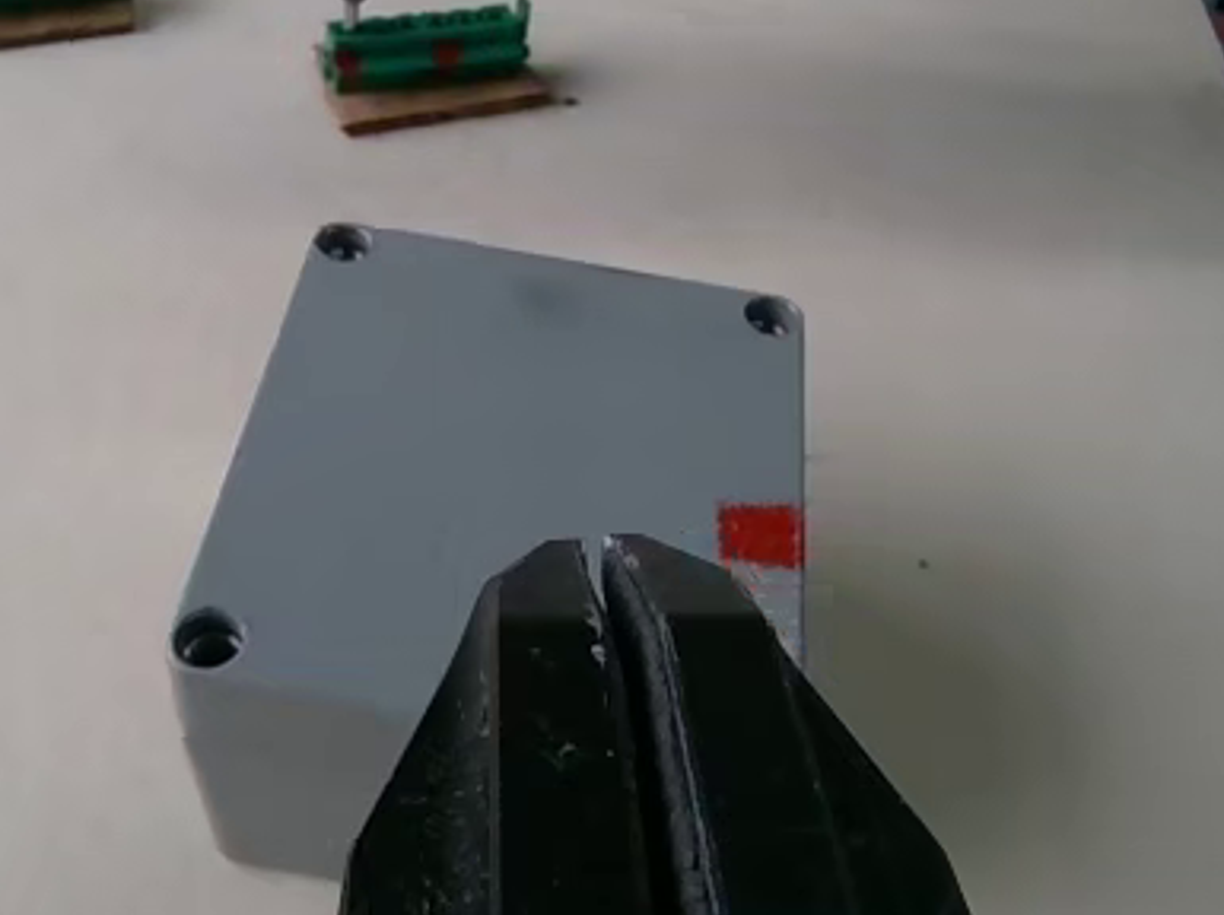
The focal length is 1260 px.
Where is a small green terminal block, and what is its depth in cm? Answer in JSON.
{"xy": [459, 46], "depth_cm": 27.5}
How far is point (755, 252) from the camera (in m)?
0.263
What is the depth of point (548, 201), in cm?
26.8
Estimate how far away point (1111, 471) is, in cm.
23.4
